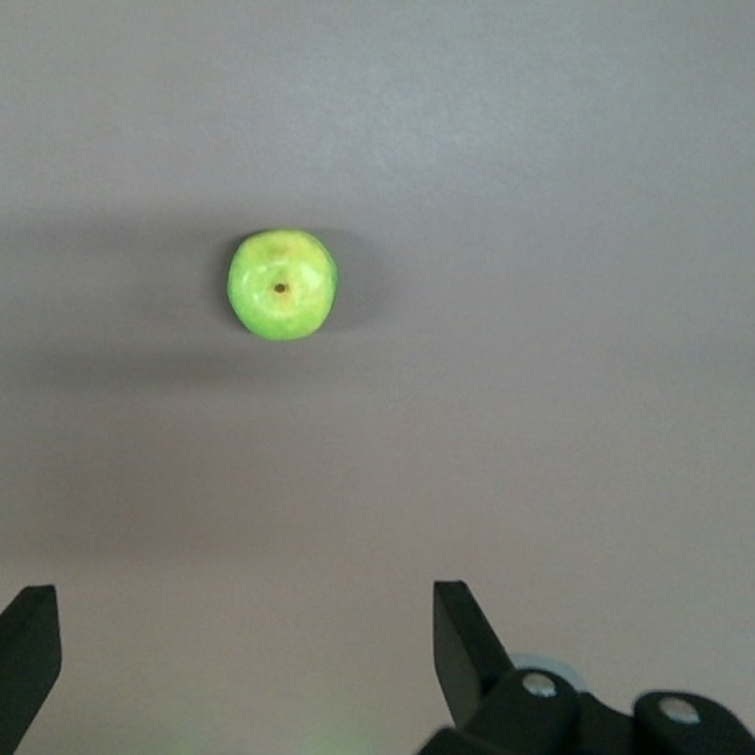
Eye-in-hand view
(1) Robot, is the apple near [282, 287] under 7 in from your finger tips? Reply YES or NO.
Solution: NO
